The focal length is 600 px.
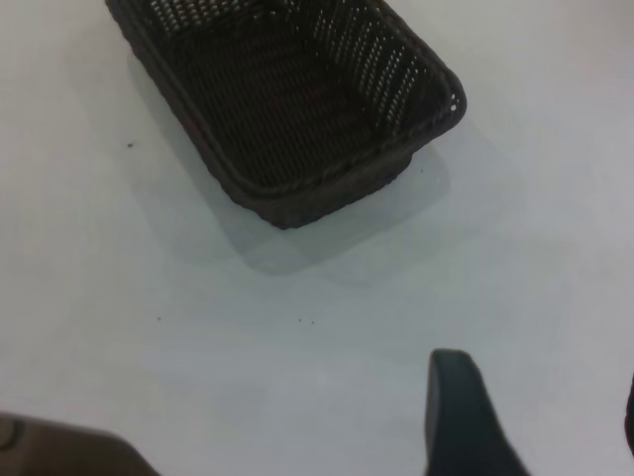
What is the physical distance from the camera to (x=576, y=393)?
43.9 centimetres

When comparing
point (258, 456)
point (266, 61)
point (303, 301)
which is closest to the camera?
point (258, 456)

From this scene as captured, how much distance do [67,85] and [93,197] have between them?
0.445 ft

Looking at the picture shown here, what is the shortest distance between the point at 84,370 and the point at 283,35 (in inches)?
14.32

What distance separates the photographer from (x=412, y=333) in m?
0.460

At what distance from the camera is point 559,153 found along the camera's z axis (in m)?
0.552

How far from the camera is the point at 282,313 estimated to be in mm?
467

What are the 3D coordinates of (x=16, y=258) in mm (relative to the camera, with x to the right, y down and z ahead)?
(-236, 12, 486)

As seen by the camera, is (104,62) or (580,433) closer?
(580,433)

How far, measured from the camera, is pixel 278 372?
44.3cm

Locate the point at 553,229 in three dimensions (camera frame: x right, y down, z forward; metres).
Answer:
(0.203, -0.011, 0.510)

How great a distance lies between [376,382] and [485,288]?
119 millimetres

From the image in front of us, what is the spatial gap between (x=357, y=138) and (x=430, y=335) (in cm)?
18.8

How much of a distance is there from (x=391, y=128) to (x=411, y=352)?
0.628ft

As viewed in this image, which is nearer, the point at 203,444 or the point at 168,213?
the point at 203,444

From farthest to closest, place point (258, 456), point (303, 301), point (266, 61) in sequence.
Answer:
1. point (266, 61)
2. point (303, 301)
3. point (258, 456)

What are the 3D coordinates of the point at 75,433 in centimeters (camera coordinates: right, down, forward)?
(-16.3, 13.2, 42.0)

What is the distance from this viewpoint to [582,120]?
1.878 ft

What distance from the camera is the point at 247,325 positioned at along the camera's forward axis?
461 millimetres

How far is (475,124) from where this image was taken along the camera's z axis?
56.8 cm

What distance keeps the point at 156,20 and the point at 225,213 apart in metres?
0.202

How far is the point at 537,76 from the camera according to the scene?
0.600 m

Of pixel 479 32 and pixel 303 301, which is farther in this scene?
pixel 479 32
